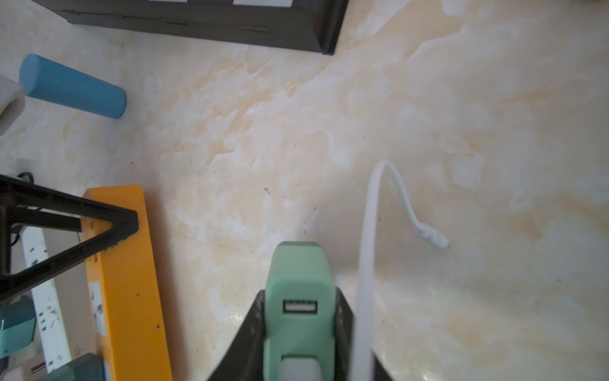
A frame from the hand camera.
<question>Distance from the end of the fingers to the mint-green adapter near (x=298, y=270), please. Tell me briefly.</question>
<answer>Measured at the fingertips, my distance to the mint-green adapter near (x=298, y=270) is 2.5 centimeters.</answer>
